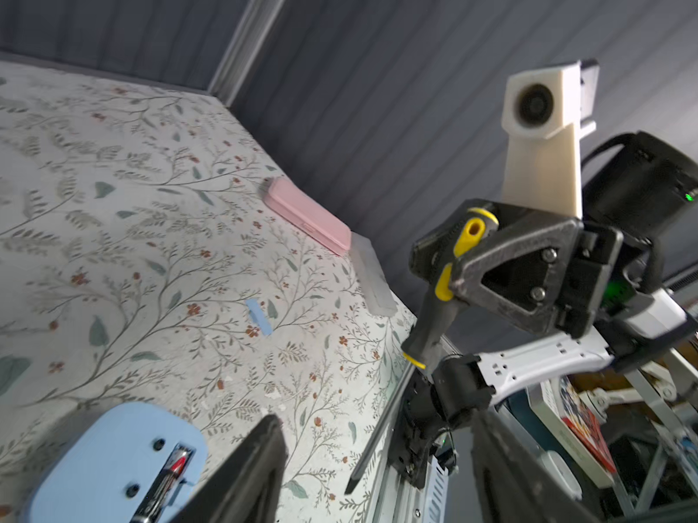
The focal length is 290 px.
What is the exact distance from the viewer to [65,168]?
38.0 centimetres

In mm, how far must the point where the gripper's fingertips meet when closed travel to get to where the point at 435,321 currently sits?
61

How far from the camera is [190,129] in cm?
58.4

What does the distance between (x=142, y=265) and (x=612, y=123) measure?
78.1cm

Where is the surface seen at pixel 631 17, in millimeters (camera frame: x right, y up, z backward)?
(477, 385, -451)

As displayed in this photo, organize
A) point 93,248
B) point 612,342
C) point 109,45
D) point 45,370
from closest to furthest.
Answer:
point 45,370 < point 93,248 < point 612,342 < point 109,45

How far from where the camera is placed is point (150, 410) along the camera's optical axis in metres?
0.256

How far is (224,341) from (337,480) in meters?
0.207

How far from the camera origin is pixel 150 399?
0.294 m

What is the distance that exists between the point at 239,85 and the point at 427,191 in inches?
19.87

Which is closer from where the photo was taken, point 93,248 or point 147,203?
point 93,248

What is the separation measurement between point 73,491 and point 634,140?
0.424 m

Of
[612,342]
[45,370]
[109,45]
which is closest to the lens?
[45,370]

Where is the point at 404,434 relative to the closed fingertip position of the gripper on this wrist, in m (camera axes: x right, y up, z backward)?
(0.079, -0.203, -0.357)

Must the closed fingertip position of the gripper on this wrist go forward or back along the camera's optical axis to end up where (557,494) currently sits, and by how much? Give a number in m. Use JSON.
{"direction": "back", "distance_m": 0.036}

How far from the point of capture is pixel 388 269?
2.499ft

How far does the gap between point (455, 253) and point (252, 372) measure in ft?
1.046

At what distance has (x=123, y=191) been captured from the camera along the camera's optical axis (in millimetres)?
412

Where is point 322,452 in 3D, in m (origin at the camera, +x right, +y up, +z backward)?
(-0.031, -0.219, -0.364)

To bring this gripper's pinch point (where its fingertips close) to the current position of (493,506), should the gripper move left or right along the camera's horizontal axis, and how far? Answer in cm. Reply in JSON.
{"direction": "right", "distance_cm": 3.1}

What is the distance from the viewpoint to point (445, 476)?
1.512ft

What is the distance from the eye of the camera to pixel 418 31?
569 mm

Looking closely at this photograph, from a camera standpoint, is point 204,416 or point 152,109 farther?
point 152,109

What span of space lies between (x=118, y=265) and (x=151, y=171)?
6.78 inches

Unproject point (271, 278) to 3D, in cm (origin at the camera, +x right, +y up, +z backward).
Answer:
(-12.2, -2.6, -48.6)

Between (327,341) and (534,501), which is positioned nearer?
(534,501)

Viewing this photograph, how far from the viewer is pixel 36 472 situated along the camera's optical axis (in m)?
0.231
